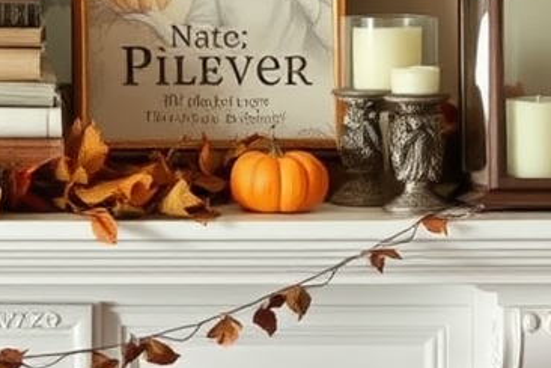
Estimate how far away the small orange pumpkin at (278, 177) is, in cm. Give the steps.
Edge pixels: (228, 180), (328, 180)
Actual span: about 10.3 cm
Span in the image = 328 - 228 = 100 px
Focal length: about 2000 px
Distance = focal length * actual span / span in the image = 2000 * 10.3 / 100 = 206.0 cm
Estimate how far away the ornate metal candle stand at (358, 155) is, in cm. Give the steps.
Edge pixels: (362, 90), (358, 207)
Actual span: about 12.5 cm
Span in the image = sqrt((362 - 358)^2 + (207 - 90)^2) = 117 px
Distance = focal length * actual span / span in the image = 2000 * 12.5 / 117 = 213.7 cm
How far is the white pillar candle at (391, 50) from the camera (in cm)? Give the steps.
Edge pixels: (348, 54), (424, 54)
Actual span: about 8.0 cm
Span in the image = 424 - 348 = 76 px
Distance = focal length * actual span / span in the image = 2000 * 8.0 / 76 = 210.5 cm
